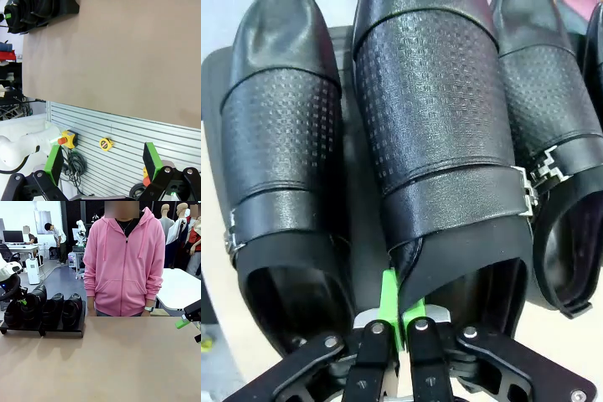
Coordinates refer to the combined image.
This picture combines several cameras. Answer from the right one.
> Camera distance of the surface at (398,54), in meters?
0.120 m
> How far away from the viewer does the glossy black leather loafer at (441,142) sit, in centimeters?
11.5 cm
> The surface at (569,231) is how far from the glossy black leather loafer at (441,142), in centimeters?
17.1 cm
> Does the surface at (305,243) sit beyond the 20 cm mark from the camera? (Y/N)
N
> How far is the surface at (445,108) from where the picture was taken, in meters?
0.117 m
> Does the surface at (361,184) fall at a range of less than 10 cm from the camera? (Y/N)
N
